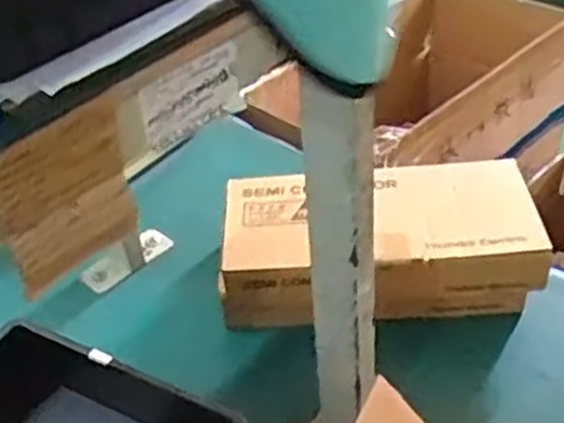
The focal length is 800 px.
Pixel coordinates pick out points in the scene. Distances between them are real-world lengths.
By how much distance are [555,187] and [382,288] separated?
1113mm

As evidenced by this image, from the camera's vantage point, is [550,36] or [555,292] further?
[550,36]

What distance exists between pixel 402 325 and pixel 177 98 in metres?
0.463

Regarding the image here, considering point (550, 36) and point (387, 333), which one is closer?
point (387, 333)

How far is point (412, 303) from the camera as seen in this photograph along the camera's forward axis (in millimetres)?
855

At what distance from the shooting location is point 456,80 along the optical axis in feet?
6.583

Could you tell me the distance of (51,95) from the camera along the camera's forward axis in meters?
0.426

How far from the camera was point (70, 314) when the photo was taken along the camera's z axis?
91.5 cm

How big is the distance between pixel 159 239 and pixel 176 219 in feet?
0.112

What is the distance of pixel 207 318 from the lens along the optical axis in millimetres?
905

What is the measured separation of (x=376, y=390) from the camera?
0.656 metres

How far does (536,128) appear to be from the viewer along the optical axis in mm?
1687

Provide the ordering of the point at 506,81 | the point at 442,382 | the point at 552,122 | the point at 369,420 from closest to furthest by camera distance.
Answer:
the point at 369,420 → the point at 442,382 → the point at 506,81 → the point at 552,122

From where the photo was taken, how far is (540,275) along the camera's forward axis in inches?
31.95

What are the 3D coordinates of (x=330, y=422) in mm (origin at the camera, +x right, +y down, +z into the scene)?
(47, 205, 778)

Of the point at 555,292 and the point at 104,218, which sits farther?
the point at 555,292

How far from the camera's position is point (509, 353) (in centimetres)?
83.2

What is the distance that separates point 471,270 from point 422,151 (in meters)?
0.602

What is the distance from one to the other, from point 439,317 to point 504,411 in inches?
4.97

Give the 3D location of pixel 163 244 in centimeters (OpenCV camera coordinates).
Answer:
(-15.3, 4.2, 102.3)

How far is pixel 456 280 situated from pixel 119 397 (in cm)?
37.1

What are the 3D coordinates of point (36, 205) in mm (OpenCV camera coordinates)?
(-138, -3, 442)

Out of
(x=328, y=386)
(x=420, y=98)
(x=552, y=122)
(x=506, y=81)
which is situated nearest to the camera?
(x=328, y=386)
